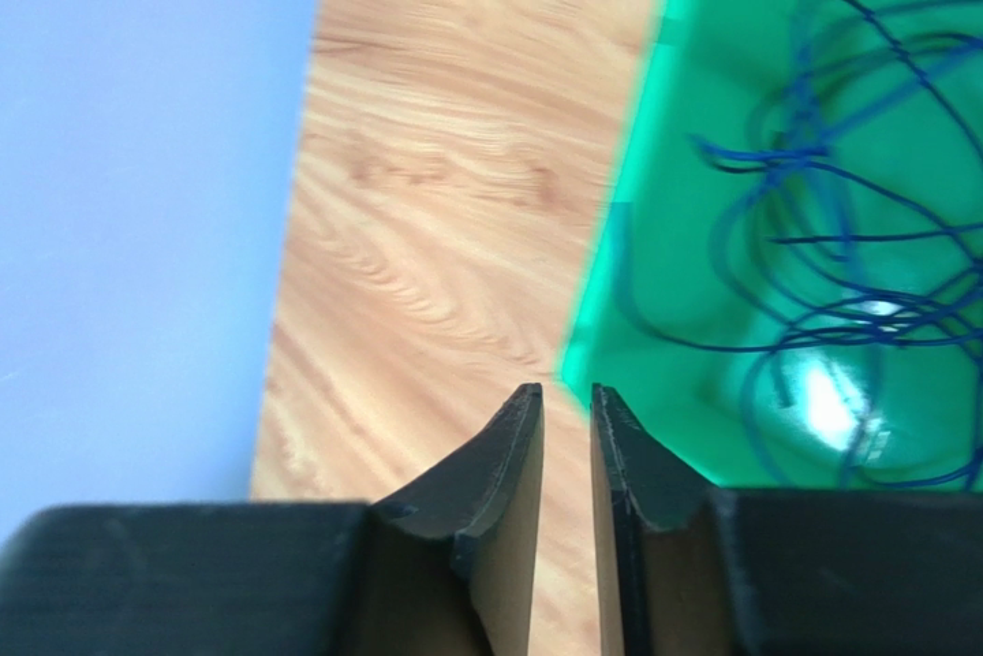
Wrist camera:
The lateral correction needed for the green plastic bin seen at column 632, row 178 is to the right.
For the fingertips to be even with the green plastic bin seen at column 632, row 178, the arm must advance 5.5cm.
